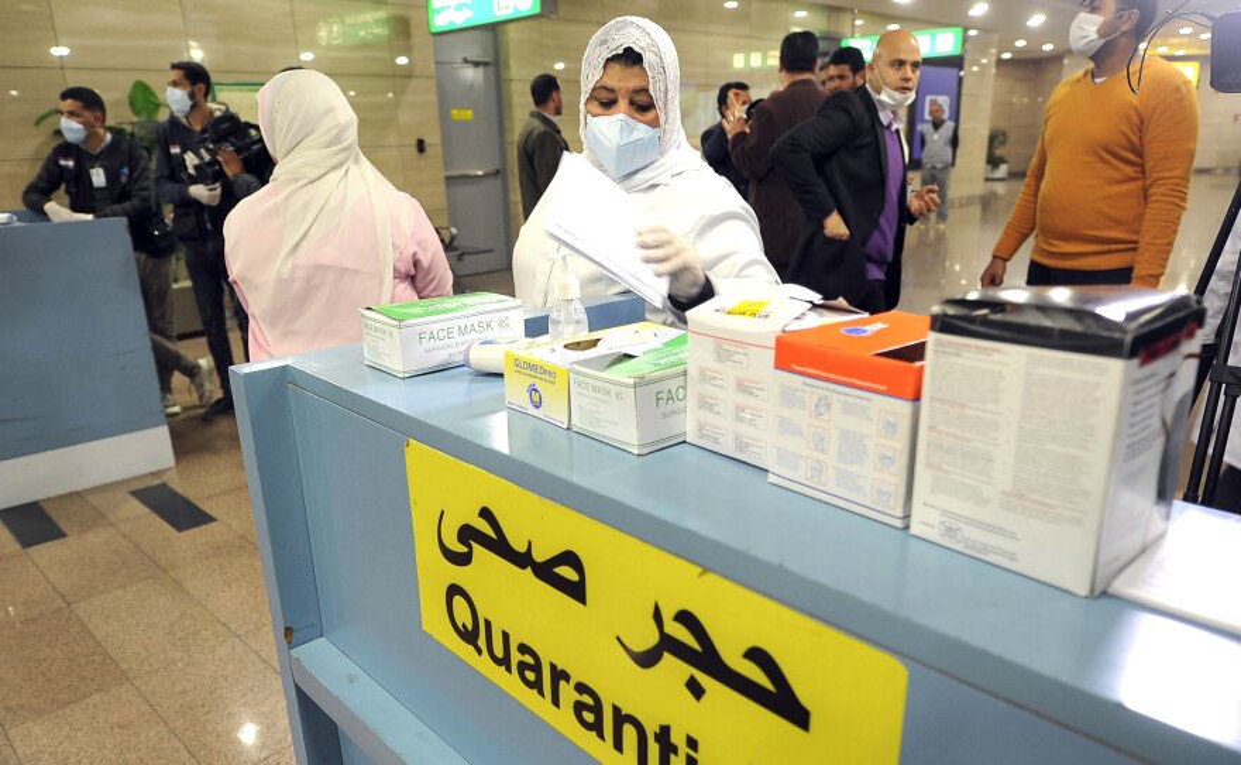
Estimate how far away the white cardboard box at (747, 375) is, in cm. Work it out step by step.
Opposite edges: (764, 289), (764, 469)
Physical span ≈ 18.2 cm
Span in the image = 469 - 289 = 180 px
Focal length ≈ 810 px
Distance from the camera = focal length * physical span / span in the image = 810 * 18.2 / 180 = 81.9 cm
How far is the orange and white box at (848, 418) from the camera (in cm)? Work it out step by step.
Opposite edges: (896, 310), (896, 527)
Physical span ≈ 18.6 cm
Span in the image = 527 - 310 = 217 px
Distance from the camera = focal length * physical span / span in the image = 810 * 18.6 / 217 = 69.4 cm
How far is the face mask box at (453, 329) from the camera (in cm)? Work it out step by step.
Opposite edges: (361, 347), (524, 322)
Physical span ≈ 24.6 cm
Span in the image = sqrt((524 - 361)^2 + (347 - 322)^2) = 165 px
Distance from the camera = focal length * physical span / span in the image = 810 * 24.6 / 165 = 120.8 cm
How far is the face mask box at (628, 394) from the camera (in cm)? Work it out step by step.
Opposite edges: (570, 428), (686, 333)
Physical span ≈ 16.1 cm
Span in the image = sqrt((686 - 570)^2 + (428 - 333)^2) = 150 px
Distance from the camera = focal length * physical span / span in the image = 810 * 16.1 / 150 = 86.9 cm
